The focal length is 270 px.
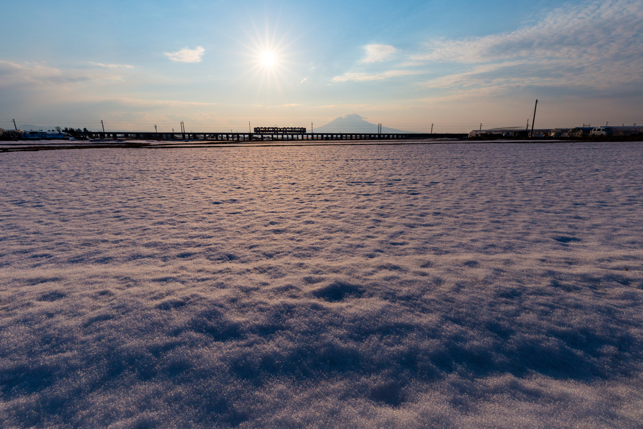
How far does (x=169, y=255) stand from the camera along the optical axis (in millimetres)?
3779

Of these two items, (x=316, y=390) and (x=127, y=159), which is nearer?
(x=316, y=390)

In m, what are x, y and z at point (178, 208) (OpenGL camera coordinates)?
(-3.24, 0.13, -6.10)

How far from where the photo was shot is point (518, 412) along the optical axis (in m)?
1.59

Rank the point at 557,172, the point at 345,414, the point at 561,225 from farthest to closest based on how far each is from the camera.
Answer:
1. the point at 557,172
2. the point at 561,225
3. the point at 345,414

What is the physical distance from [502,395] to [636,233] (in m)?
4.80

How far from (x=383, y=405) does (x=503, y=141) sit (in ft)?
152

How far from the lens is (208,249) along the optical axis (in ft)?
13.1

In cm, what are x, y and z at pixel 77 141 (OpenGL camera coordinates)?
(-3995, 1193, -4406)

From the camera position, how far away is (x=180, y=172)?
38.1 feet

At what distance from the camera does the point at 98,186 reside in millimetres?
8484

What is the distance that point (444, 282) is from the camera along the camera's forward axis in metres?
2.98

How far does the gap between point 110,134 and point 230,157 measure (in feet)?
196

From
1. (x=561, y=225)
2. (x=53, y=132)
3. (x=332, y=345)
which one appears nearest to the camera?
(x=332, y=345)

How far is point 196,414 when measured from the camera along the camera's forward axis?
1604mm

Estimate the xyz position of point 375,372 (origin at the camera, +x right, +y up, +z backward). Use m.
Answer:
(0.38, -1.12, -1.90)

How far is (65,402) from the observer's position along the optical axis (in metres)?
1.68

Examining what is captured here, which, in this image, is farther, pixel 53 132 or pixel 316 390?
pixel 53 132

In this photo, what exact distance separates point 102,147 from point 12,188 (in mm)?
25018

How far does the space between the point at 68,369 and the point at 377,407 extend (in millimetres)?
2159

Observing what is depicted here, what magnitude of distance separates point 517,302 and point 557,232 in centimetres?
276

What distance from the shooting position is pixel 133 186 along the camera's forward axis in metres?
8.55

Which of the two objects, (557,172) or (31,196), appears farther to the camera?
(557,172)
